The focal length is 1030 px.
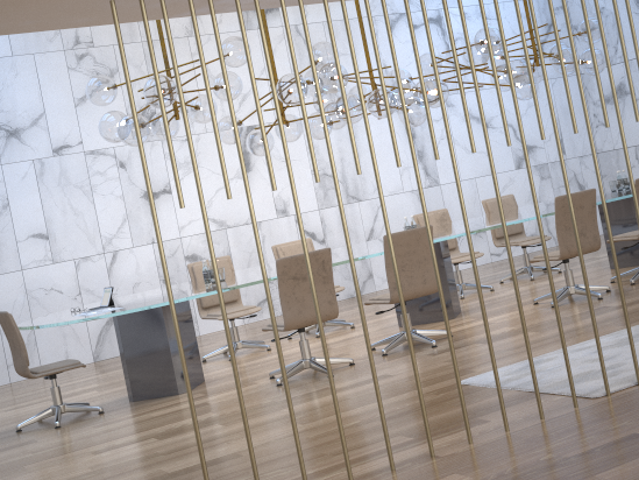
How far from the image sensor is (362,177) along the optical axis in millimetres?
14150

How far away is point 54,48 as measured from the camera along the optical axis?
12.2m

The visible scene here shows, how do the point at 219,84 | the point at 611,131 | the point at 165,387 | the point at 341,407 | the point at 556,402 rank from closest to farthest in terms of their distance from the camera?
the point at 556,402, the point at 341,407, the point at 165,387, the point at 219,84, the point at 611,131

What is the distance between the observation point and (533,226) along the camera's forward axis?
609 inches

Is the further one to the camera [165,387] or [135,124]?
[165,387]

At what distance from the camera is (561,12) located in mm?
15991

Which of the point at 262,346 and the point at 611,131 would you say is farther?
the point at 611,131

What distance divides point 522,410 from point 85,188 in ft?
25.4

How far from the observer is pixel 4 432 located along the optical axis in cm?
851

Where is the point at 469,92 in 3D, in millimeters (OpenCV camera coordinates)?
(2189, -2153, 15082)

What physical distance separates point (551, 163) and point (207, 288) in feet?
27.8

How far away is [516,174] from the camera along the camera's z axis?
15.4 metres

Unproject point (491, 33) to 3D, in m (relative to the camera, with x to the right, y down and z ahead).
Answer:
(1.66, -2.00, 9.97)

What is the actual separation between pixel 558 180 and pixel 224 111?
551 cm

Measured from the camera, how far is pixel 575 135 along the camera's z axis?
1596 cm

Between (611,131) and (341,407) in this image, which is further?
(611,131)

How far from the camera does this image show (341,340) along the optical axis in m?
10.1

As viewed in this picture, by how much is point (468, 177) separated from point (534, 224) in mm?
1347

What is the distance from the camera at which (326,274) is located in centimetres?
828

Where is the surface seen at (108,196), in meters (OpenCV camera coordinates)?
(-2.56, -0.53, 12.47)

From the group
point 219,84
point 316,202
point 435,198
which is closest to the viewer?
point 219,84

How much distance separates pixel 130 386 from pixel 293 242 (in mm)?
3037

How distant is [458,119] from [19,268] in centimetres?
661
